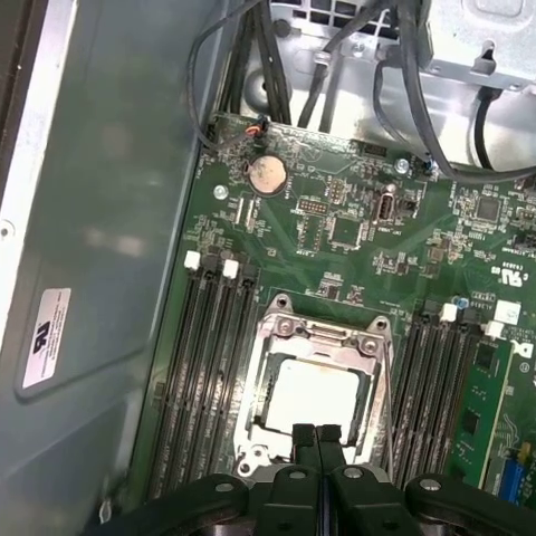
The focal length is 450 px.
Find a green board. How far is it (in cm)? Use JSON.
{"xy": [350, 268], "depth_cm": 24.4}
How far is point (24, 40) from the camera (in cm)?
9.7
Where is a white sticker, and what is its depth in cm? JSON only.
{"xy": [44, 348], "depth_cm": 13.6}
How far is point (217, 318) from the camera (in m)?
0.243
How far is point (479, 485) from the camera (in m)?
0.209
